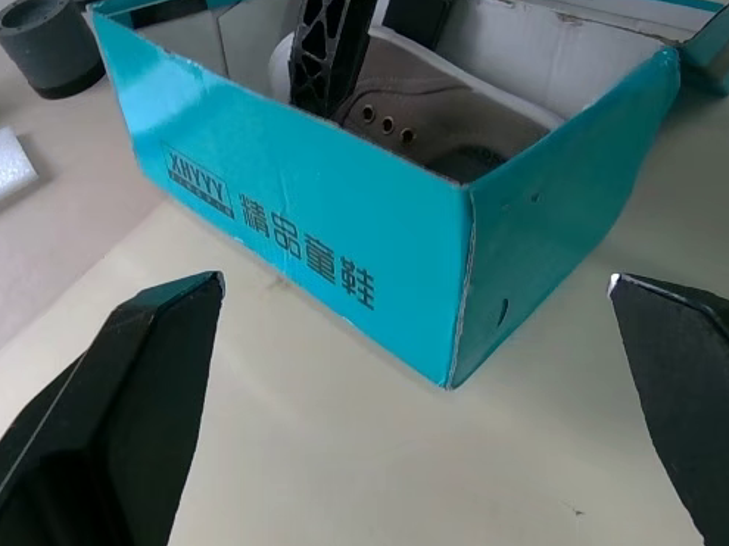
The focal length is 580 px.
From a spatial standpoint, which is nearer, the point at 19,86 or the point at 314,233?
the point at 314,233

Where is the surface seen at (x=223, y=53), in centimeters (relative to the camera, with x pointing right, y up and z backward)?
(-7.7, 12.0, -31.3)

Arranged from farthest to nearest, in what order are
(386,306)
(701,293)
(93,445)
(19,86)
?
(19,86) → (386,306) → (701,293) → (93,445)

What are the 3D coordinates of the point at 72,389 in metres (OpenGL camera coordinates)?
(-0.033, -0.013, -0.065)

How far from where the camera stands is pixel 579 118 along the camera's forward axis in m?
0.183

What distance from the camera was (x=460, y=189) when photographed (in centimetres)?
15.6

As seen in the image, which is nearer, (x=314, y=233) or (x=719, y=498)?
(x=719, y=498)

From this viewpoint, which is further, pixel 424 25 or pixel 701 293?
pixel 424 25

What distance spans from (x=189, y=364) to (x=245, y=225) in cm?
19.1

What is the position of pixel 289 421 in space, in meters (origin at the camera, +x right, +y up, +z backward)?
(-0.032, -0.063, -0.247)

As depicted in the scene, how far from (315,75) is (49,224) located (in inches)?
8.07

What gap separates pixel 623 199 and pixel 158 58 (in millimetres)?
210

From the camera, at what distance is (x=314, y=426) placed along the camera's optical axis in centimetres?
24.4

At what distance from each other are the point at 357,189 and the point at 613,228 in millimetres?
151

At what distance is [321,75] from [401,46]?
53 millimetres

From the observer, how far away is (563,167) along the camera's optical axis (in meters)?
0.188

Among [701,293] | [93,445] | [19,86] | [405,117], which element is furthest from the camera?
[19,86]

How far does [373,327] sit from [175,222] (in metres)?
0.158

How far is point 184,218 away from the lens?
0.334m

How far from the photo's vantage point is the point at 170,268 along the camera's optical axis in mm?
314

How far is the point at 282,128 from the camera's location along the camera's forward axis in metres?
0.201

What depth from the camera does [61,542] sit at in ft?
0.200

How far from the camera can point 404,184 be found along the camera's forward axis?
17.2 cm
